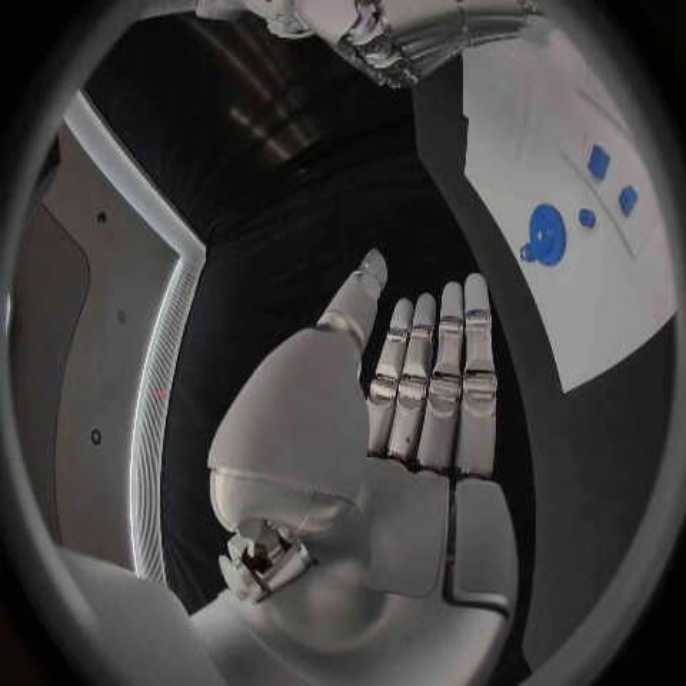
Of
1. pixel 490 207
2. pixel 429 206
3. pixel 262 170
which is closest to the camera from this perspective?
pixel 490 207

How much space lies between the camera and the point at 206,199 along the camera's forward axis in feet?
3.773

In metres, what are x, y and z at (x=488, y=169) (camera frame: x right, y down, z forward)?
(0.216, -0.211, 0.201)

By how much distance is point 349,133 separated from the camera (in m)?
1.009

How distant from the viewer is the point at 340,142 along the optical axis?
1.055 metres

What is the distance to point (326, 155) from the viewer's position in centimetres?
112.4

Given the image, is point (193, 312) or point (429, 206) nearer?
point (429, 206)

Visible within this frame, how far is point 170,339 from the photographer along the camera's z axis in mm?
1067

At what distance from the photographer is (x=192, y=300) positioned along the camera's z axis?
49.50 inches

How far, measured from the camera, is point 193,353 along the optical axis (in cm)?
110.7

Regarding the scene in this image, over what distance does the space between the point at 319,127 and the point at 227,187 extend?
772 mm

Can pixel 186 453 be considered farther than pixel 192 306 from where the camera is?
No

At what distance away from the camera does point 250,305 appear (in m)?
1.050

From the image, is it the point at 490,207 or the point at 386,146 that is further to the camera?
the point at 386,146

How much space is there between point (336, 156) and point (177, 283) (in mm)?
1396

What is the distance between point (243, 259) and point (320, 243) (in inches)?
24.39

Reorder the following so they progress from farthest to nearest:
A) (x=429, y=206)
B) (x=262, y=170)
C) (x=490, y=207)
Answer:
(x=262, y=170) → (x=429, y=206) → (x=490, y=207)

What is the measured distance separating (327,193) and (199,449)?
147.6cm

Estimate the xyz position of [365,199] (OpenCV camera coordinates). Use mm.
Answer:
(107, -639, 965)

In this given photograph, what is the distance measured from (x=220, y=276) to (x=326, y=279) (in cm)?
91.6

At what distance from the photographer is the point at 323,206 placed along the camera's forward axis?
106.5 centimetres

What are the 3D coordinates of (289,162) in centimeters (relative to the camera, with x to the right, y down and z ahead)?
(-40.2, -103.4, 112.5)

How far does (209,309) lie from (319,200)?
96.6 cm
